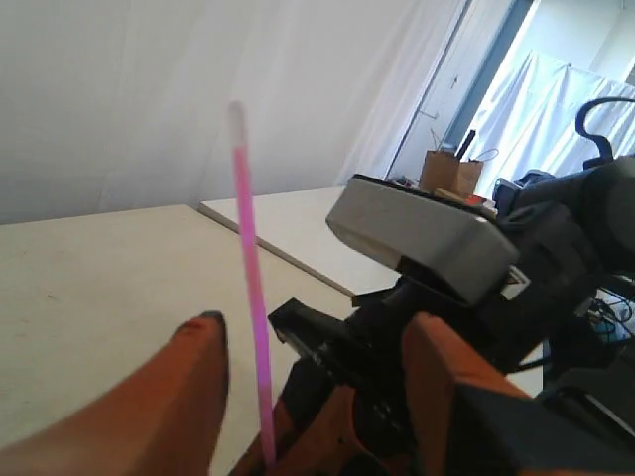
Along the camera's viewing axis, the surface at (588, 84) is 12.0 ft out.
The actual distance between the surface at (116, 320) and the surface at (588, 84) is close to 13.0 ft.
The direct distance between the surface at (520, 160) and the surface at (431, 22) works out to 7.6 ft.
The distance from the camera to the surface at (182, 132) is 3.5 ft.
